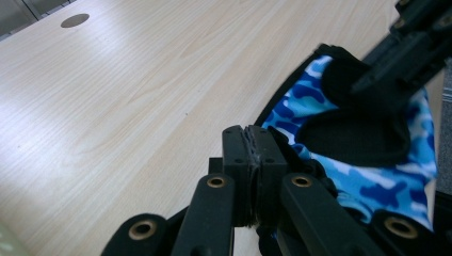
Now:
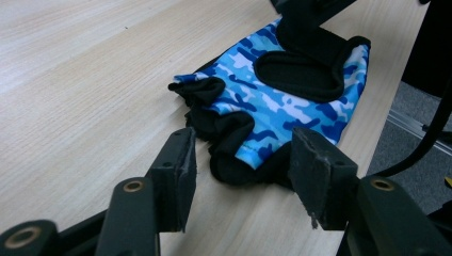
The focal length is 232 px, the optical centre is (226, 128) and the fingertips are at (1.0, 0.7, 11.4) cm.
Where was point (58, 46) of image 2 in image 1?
[144, 144]
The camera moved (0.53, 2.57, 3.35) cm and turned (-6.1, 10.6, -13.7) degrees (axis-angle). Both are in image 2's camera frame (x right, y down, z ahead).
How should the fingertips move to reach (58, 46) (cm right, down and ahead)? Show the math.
Match in image 1: (144, 144)
Lens distortion: small
Corrected for the turn = (144, 144) rotated by (6.1, -10.6, 13.7) degrees = (93, 93)
Disparity in y = 93 − 46 = 47 px
Pixels from centre = 93 − 128 = -35 px
Depth = (focal length × move down − pixels from centre × move ahead) / disparity = (232 × 2.57 − (-35) × 3.35) / 47 = (596.24 − (-117.25)) / 47 = 713.49 / 47 = 15.2 cm
Right of the camera = (x − centre x) × depth / focal length = (58 − 226) × 15.2 / 232 = -11.0 cm
Down from the camera = (y − centre y) × depth / focal length = (46 − 128) × 15.2 / 232 = -5.4 cm
From the fingertips = (right, down, depth) − fingertips = (-11.0, -5.4, 15.2) − (1.0, 0.7, 11.4) = (-12.0, -6.1, 3.8) cm
Is that point where the fingertips would close? no
